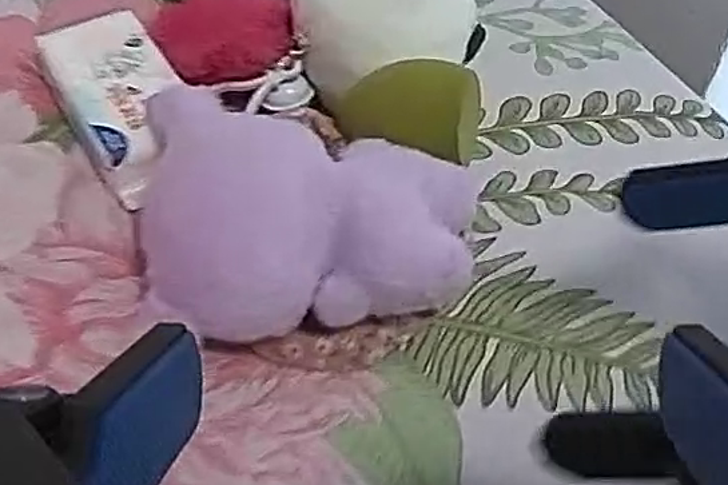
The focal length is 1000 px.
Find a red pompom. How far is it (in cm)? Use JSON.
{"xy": [219, 28], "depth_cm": 36.8}
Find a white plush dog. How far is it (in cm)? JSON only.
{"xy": [382, 8], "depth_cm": 35.9}
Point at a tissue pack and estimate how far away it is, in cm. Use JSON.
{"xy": [107, 84], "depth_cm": 35.6}
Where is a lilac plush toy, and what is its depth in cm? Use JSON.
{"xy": [301, 243], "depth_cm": 28.5}
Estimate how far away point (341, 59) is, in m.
0.36
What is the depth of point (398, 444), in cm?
29.0
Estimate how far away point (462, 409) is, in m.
0.30
